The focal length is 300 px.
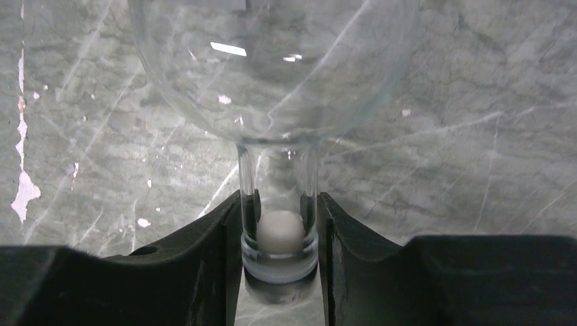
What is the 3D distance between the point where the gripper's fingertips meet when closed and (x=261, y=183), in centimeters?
2.0

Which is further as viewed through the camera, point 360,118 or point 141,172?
point 141,172

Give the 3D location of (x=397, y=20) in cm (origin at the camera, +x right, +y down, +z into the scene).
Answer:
(4.9, -6.7, 14.0)

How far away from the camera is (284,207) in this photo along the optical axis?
0.131 m

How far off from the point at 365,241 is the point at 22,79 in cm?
20.9

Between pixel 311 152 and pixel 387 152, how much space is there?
4.1 centimetres

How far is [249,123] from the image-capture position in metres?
0.159

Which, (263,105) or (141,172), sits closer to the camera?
(263,105)

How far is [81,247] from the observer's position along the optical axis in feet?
0.660

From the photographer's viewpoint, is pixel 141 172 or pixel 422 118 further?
pixel 141 172

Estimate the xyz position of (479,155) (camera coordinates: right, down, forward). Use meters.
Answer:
(0.098, -0.003, 0.155)

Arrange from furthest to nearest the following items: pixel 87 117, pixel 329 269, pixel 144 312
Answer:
pixel 87 117 → pixel 329 269 → pixel 144 312

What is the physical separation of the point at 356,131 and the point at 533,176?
0.318 ft

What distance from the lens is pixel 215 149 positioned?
16.9cm

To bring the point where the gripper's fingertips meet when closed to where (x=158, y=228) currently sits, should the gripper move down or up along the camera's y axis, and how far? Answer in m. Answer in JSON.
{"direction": "down", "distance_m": 0.025}

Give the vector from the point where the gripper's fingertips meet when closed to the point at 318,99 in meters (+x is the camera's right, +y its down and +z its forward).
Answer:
(0.018, -0.051, 0.004)

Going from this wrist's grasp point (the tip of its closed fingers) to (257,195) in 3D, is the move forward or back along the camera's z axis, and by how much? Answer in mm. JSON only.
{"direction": "back", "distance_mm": 18}

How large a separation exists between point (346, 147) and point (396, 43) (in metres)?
0.057

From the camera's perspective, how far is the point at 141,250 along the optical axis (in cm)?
7.8

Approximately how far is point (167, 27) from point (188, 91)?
3.3 cm

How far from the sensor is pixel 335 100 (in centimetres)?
15.3

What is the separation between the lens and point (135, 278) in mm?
47

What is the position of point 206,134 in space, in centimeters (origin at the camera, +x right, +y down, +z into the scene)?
(-4.9, -1.5, 16.7)

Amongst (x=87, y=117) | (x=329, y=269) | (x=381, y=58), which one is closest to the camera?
(x=329, y=269)

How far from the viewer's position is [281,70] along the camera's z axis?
5.93 inches

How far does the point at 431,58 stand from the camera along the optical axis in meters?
0.143
